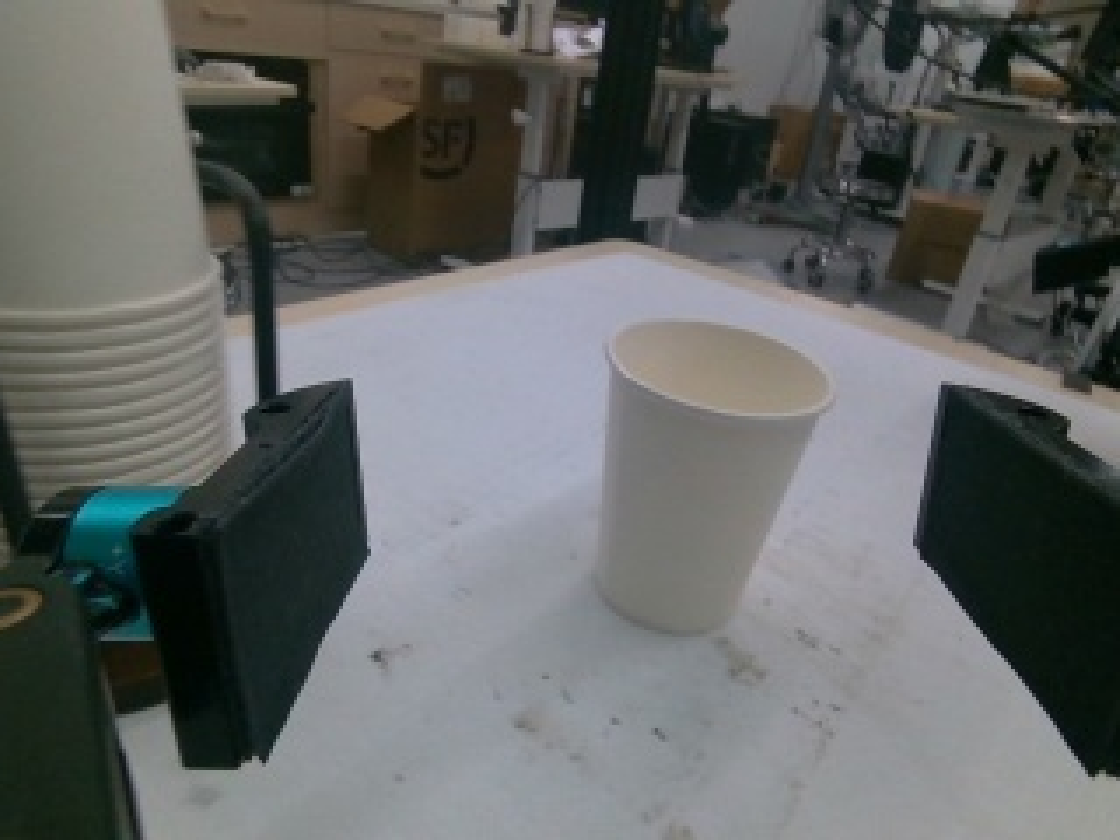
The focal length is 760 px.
A gripper closing on the cup at x=708, y=470 needs an opening of about six centimetres.
The actual length of the cup at x=708, y=470 is close to eleven centimetres.
